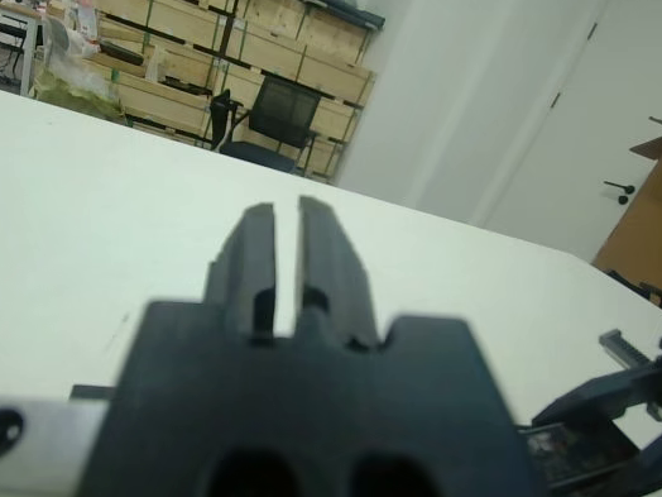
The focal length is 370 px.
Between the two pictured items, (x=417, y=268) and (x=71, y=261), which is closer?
(x=71, y=261)

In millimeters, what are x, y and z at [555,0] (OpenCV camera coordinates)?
(1409, -1564, 2455)

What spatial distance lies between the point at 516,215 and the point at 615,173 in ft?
1.830

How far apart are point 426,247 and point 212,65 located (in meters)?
2.678

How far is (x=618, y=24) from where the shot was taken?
2.289 meters

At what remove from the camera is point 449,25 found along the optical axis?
247.8 cm

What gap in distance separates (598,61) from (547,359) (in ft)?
8.936

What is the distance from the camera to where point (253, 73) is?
2693mm

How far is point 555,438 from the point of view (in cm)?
18.7

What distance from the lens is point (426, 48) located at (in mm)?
2526

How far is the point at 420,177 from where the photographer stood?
2.725 m

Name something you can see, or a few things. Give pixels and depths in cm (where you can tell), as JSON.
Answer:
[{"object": "black office chair", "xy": [279, 119], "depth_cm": 245.7}, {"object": "door", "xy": [647, 124]}]

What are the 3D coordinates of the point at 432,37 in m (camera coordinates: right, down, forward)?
(0.662, -1.386, 2.505)

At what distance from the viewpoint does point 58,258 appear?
23.3cm

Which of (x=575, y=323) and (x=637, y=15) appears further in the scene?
(x=637, y=15)

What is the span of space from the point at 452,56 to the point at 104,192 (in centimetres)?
273.2

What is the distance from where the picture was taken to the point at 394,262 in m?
0.470

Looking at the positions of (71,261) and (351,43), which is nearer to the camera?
(71,261)
